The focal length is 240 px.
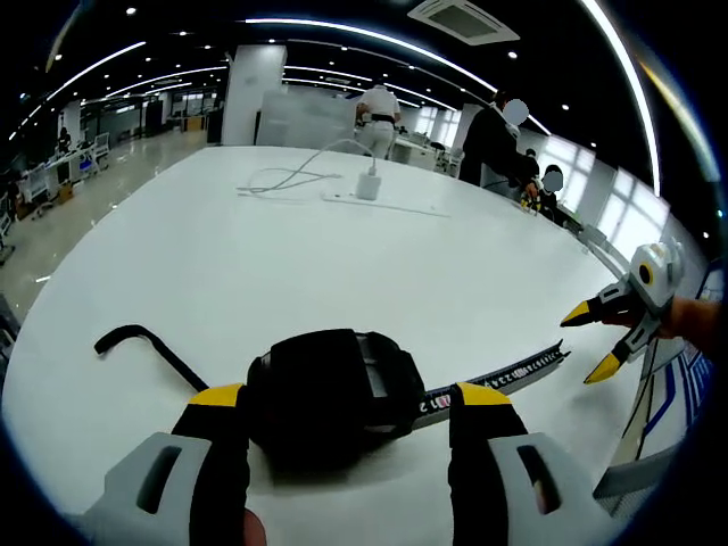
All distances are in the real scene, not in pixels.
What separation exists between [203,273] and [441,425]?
0.867 ft

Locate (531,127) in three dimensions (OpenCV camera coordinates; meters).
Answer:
(4.196, -3.589, 3.831)

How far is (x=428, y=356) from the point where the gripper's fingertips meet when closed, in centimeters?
10.5

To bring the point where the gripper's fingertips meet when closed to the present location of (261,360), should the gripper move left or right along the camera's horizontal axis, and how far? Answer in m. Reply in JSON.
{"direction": "left", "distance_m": 0.046}

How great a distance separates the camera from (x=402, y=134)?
4.672 m

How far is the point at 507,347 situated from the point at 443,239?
24.0 centimetres

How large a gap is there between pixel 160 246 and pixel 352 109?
1007 millimetres

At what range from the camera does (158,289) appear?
0.597 feet

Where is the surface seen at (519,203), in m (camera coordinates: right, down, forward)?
(1.009, -0.459, 1.213)

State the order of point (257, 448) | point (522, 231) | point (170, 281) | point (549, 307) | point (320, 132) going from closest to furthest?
point (257, 448)
point (170, 281)
point (549, 307)
point (522, 231)
point (320, 132)

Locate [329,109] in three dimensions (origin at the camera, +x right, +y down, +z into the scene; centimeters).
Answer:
(-13.0, -74.3, 88.3)

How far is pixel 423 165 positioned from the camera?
2928mm

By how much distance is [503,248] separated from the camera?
0.476 metres

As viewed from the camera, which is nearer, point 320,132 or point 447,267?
point 447,267

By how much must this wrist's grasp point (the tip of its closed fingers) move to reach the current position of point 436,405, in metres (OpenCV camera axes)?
(0.053, 0.035, 0.034)

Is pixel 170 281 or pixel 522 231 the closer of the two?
pixel 170 281

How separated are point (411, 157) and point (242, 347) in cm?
318.4

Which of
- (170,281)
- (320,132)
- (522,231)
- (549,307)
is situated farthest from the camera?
(320,132)

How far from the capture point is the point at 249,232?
0.978 ft

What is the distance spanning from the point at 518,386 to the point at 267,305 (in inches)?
9.97

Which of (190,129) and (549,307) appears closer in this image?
(549,307)

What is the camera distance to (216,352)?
15.6 cm

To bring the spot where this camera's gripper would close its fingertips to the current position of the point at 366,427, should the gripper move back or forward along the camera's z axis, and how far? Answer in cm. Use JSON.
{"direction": "back", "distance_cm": 3.5}

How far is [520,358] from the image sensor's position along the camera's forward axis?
21.7 centimetres

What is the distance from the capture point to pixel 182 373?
0.382ft

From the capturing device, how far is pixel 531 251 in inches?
20.87

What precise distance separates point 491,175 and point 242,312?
57.35 inches
